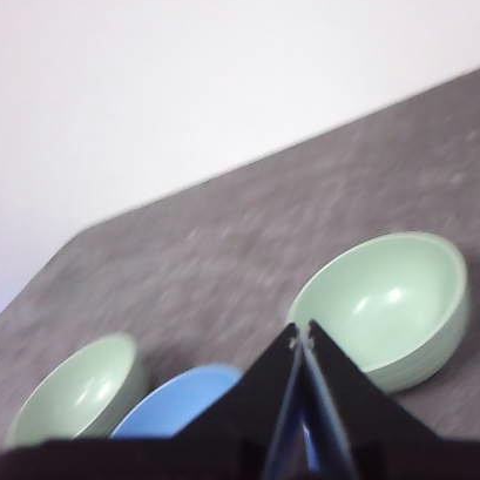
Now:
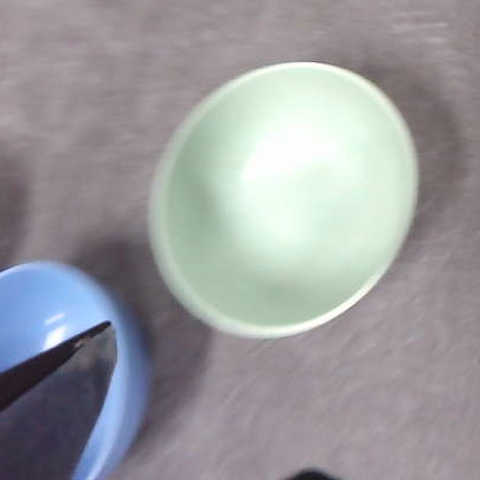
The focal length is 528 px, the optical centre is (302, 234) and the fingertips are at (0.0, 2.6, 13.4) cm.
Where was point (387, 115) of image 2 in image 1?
[442, 245]
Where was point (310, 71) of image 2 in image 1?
[388, 241]
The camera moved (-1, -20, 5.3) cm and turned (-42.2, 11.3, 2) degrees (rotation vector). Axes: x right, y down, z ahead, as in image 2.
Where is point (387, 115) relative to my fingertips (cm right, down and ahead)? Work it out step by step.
Match in image 1: (442, 245)
Lens distortion: small
Corrected for the turn = (442, 245) rotated by (42.2, -11.3, -2) degrees = (348, -222)
Parallax in y = -222 - 115 = -337 px
Pixels from centre = -222 - 234 = -456 px
Depth = (focal length × move down - pixels from centre × move ahead) / parallax = (528 × (-20) - (-456) × 5.3) / (-337) = (-10560 - (-2416.8)) / (-337) = -8143.2 / (-337) = 24.2 cm
Right of the camera = (x - centre x) × depth / focal length = (387 - 302) × 24.2 / 528 = 3.9 cm
Down from the camera = (y - centre y) × depth / focal length = (115 - 234) × 24.2 / 528 = -5.5 cm
From the fingertips = (right, down, depth) - fingertips = (3.9, -5.5, 24.2) - (0.0, 2.6, 13.4) = (3.9, -8.1, 10.8) cm
Would closing now pinch that exact spot? no
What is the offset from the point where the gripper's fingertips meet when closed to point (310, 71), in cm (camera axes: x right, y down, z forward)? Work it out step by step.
Match in image 1: (388, 241)
Lens distortion: small
Corrected for the turn = (388, 241) rotated by (42.2, -11.3, -2) degrees = (280, -232)
Parallax in y = -232 - 71 = -303 px
Pixels from centre = -232 - 234 = -466 px
Depth = (focal length × move down - pixels from centre × move ahead) / parallax = (528 × (-20) - (-466) × 5.3) / (-303) = (-10560 - (-2469.8)) / (-303) = -8090.2 / (-303) = 26.7 cm
Right of the camera = (x - centre x) × depth / focal length = (310 - 302) × 26.7 / 528 = 0.4 cm
Down from the camera = (y - centre y) × depth / focal length = (71 - 234) × 26.7 / 528 = -8.2 cm
From the fingertips = (right, down, depth) - fingertips = (0.4, -8.2, 26.7) - (0.0, 2.6, 13.4) = (0.4, -10.8, 13.3) cm
Would closing now pinch that exact spot? no
